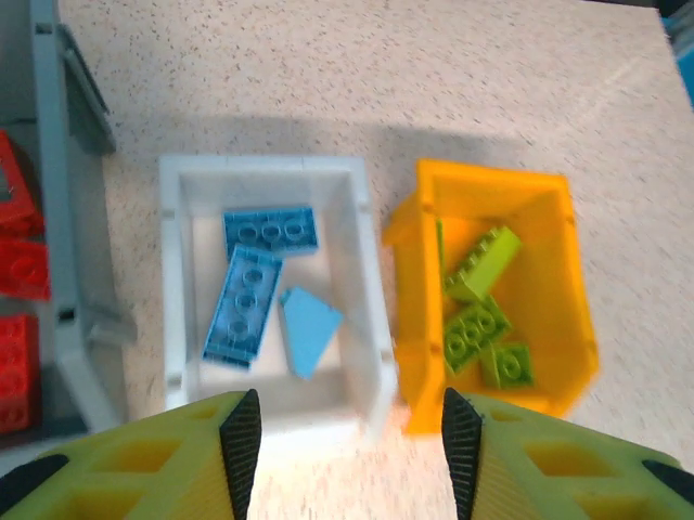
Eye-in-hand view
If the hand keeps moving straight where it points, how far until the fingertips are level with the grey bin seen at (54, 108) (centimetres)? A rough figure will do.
13 cm.

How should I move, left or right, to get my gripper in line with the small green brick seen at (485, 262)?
Right.

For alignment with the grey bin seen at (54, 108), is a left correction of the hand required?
Yep.

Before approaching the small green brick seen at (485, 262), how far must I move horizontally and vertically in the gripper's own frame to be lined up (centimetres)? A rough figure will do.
10 cm to the right, 7 cm down.

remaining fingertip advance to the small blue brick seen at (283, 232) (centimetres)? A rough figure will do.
21 cm.

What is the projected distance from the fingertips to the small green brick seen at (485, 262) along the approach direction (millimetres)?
218 mm.

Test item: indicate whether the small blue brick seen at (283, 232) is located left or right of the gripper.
Left.

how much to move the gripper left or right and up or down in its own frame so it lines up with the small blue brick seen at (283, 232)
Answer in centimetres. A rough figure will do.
5 cm to the left, 5 cm down.

